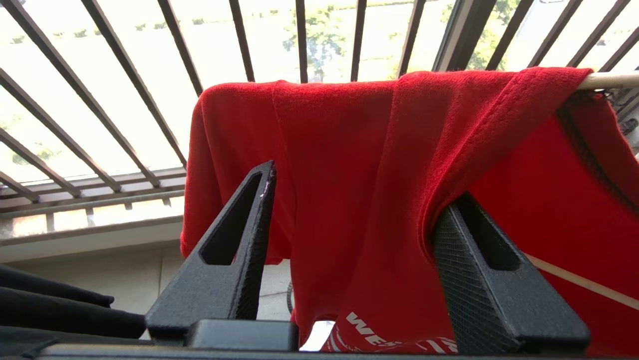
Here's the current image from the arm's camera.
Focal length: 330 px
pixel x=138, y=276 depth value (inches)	51
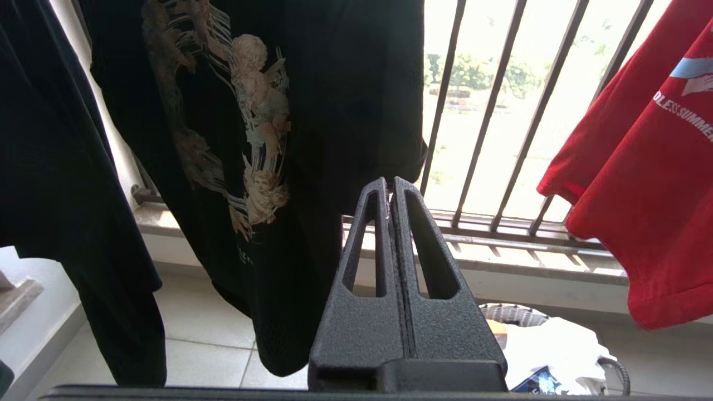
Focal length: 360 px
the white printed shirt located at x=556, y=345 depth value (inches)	35
